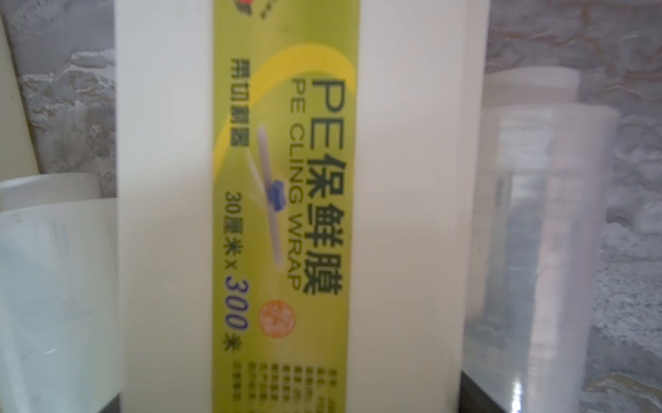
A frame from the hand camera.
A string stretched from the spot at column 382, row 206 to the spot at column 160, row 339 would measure 2.2 inches.
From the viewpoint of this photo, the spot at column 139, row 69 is 2.1 inches away.
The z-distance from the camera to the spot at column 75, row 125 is 6.5 inches.
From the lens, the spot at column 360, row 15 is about 2.3 inches away.
